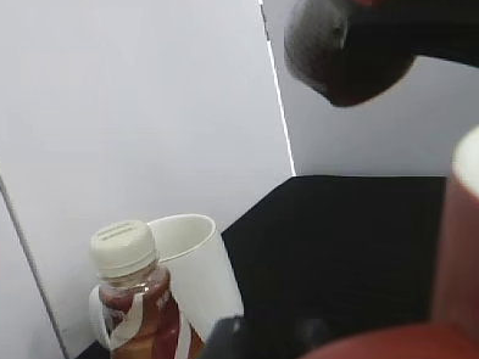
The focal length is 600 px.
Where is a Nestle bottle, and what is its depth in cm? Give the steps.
Position in the image: (152, 343)
Endpoints: (105, 326), (180, 314)
Size in pixels = √((180 − 105)² + (326 − 314)²) = 76 px
Real size ≈ 3.9 cm
Depth = focal length × real size / size in pixels = 600 × 3.9 / 76 = 30.8 cm
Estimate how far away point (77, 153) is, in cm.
50.3
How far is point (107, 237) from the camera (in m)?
0.306
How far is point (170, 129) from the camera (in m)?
0.606
